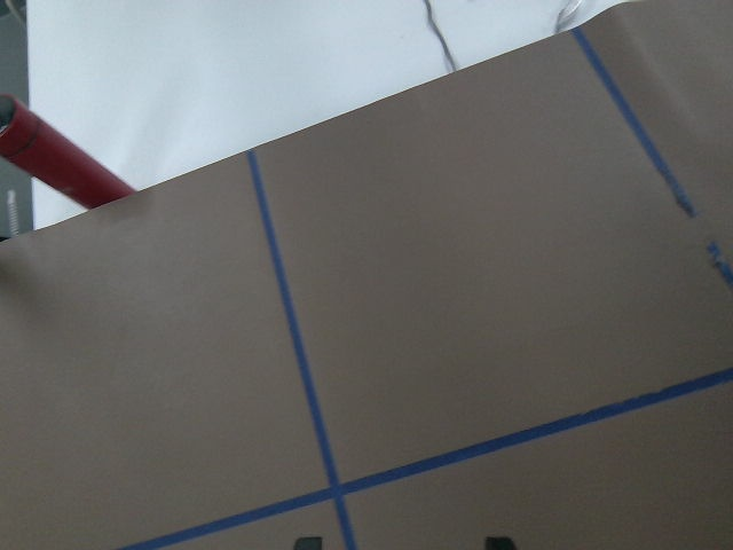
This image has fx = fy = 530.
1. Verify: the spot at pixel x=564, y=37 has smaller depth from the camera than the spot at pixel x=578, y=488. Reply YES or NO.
NO
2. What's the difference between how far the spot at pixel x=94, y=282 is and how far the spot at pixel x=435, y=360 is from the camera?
109 mm
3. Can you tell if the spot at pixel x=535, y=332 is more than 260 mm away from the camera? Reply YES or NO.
YES
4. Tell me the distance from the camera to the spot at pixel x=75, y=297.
612 mm
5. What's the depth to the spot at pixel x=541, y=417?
468 mm
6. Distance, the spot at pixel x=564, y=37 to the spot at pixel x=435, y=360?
389 mm
